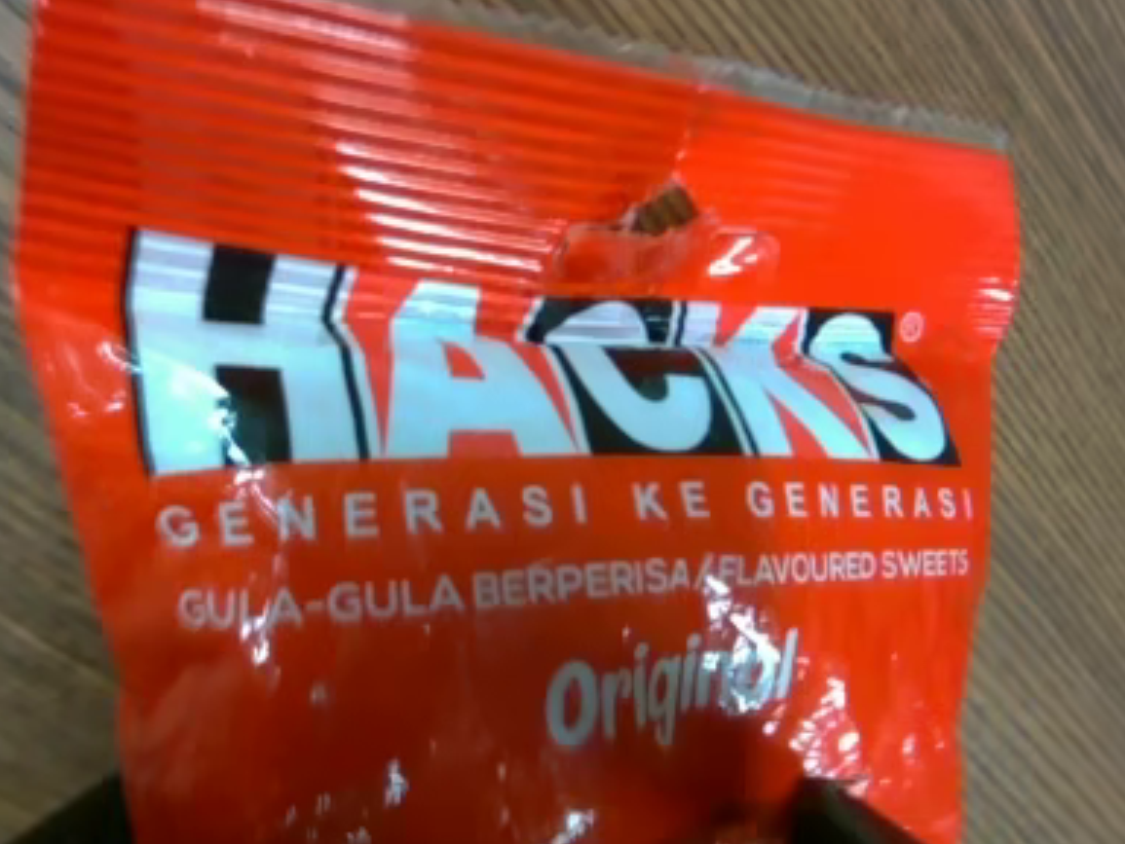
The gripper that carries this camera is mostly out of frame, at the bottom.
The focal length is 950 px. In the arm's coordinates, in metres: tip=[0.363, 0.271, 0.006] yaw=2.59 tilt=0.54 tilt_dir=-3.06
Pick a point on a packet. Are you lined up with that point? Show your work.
Packet: at (512, 319)
Where the gripper would land: (465, 821)
Offset right in the image ≈ 0.004 m
Offset up in the image ≈ 0.049 m
Image right, in the arm's axes = (cos(yaw), sin(yaw)) = (cos(2.59), sin(2.59)) = (-0.852, 0.524)
Image up, in the arm's axes = (-sin(yaw), cos(yaw)) = (-0.524, -0.852)
Move = offset right × image right + offset up × image up = 0.004 × (-0.852, 0.524) + 0.049 × (-0.524, -0.852) = (-0.029, -0.040) m
New position = tip + move = (0.363, 0.271) + (-0.029, -0.040) = (0.334, 0.231) m
Length of the move = √((-0.029)² + (-0.040)²) = 0.049 m
Lined up (within 0.02 m)? 0.049 ≥ 0.02, so no
